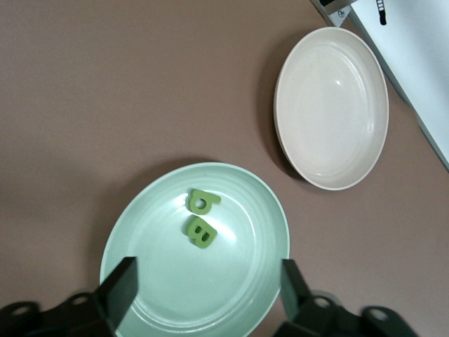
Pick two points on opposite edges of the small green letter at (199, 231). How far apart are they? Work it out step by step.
Actual size ≈ 2.3 cm
Edges: (192, 241), (207, 223)
Size in pixels = √((207 − 192)² + (241 − 223)²) = 23 px
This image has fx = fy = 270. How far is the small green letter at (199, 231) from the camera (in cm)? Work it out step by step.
Depth = focal length × actual size ÷ size in pixels = 270 × 2.3 ÷ 23 = 27.0 cm
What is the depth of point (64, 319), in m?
0.104
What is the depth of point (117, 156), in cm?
24.6
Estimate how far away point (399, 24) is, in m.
0.426
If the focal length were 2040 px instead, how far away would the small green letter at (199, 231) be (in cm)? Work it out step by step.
Depth = focal length × actual size ÷ size in pixels = 2040 × 2.3 ÷ 23 = 204.0 cm
